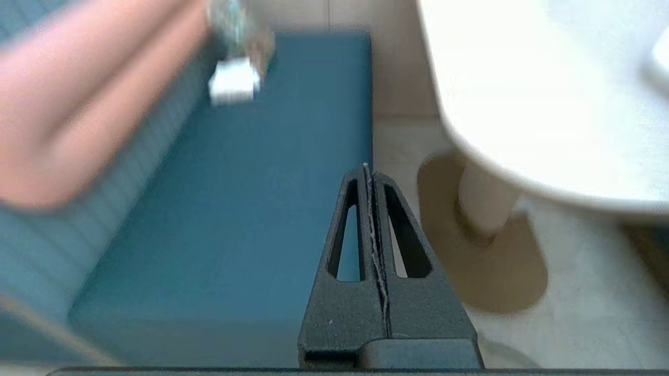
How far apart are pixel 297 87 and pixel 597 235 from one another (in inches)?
45.43

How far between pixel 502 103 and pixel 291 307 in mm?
440

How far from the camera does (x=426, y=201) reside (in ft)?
4.199

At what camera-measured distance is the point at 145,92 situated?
28.30 inches

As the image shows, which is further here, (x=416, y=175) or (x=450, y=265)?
(x=416, y=175)

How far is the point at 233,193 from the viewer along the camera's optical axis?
2.473 feet

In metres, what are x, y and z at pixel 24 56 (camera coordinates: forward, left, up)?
(0.486, 0.440, 0.197)

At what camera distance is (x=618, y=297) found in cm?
104.2

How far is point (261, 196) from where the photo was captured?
0.744 m

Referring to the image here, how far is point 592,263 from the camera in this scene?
3.665ft

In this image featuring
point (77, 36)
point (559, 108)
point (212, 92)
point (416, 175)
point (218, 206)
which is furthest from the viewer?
point (416, 175)

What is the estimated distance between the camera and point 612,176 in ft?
1.125

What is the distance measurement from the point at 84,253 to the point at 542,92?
31.44 inches

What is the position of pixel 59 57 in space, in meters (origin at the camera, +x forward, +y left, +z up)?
(0.531, 0.428, 0.214)

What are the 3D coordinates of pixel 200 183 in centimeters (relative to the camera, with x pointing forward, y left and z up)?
(78.3, 30.5, 2.5)

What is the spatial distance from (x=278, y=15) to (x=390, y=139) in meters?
0.723

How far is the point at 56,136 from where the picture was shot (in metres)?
0.531

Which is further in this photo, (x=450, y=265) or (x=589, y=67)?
(x=450, y=265)

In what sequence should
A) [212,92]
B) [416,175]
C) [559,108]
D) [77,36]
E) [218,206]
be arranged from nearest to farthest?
[559,108], [77,36], [218,206], [212,92], [416,175]

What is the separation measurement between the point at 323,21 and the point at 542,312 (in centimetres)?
133.5

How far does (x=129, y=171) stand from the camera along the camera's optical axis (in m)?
0.734

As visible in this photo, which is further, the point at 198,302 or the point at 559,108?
the point at 198,302

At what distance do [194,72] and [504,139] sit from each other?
0.893m
